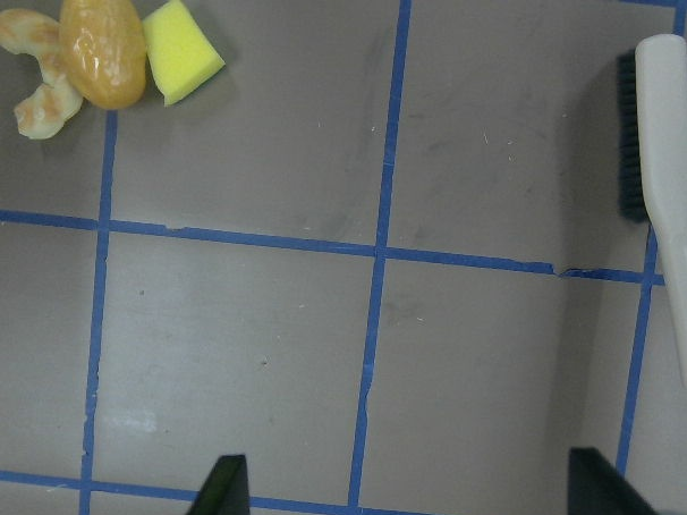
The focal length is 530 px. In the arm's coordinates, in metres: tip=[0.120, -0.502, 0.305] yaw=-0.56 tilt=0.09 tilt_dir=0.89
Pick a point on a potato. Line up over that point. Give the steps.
Potato: pixel (102, 31)
Where the gripper would land: (378, 335)
Gap right in the image ≈ -0.207 m
Gap up in the image ≈ 0.247 m
Image right, in the arm's axes = (cos(yaw), sin(yaw)) = (cos(-0.56), sin(-0.56)) = (0.847, -0.531)
Image up, in the arm's axes = (-sin(yaw), cos(yaw)) = (0.531, 0.847)
Move = gap right · image right + gap up · image up = -0.207 · (0.847, -0.531) + 0.247 · (0.531, 0.847) = (-0.044, 0.319) m
Target = tip + move = (0.120, -0.502) + (-0.044, 0.319) = (0.076, -0.183) m
Distance to move = √((-0.044)² + 0.319²) = 0.322 m
Already lined up (within 0.02 m)? 0.322 ≥ 0.02, so no
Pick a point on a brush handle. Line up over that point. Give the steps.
Brush handle: pixel (661, 56)
Where the gripper would land: (378, 335)
Gap right in the image ≈ 0.219 m
Gap up in the image ≈ 0.217 m
Image right, in the arm's axes = (cos(yaw), sin(yaw)) = (cos(-0.56), sin(-0.56)) = (0.847, -0.531)
Image up, in the arm's axes = (-sin(yaw), cos(yaw)) = (0.531, 0.847)
Move = gap right · image right + gap up · image up = 0.219 · (0.847, -0.531) + 0.217 · (0.531, 0.847) = (0.301, 0.068) m
Target = tip + move = (0.120, -0.502) + (0.301, 0.068) = (0.421, -0.434) m
Distance to move = √(0.301² + 0.068²) = 0.309 m
Already lined up (within 0.02 m)? 0.309 ≥ 0.02, so no
